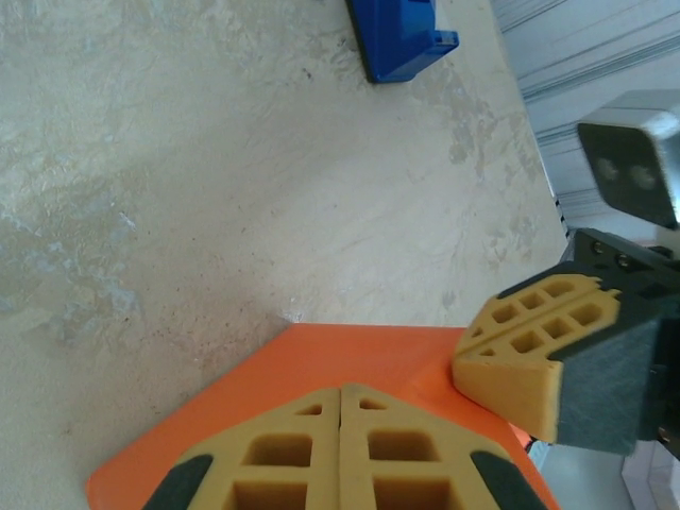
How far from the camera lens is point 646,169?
138mm

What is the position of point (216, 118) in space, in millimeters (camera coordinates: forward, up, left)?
(273, 88, 79)

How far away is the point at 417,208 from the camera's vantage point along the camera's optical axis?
1.328 ft

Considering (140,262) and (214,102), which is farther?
(214,102)

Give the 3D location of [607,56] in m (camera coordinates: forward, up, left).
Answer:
(0.567, 0.271, -0.376)

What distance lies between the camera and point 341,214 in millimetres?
339

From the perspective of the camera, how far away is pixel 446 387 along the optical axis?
6.55 inches

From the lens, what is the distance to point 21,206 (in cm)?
20.1

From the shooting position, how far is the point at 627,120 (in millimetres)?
137

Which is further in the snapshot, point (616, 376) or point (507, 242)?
point (507, 242)

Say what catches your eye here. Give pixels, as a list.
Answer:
- paper (372, 351)

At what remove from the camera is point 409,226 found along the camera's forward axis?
15.56 inches

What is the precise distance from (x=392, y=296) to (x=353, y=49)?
222 millimetres

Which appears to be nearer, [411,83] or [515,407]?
[515,407]

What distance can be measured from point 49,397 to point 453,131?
0.426 m

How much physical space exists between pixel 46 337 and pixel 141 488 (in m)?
0.088

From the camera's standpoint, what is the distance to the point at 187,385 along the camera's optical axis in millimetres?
247

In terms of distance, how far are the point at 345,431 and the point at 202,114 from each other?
0.811 ft
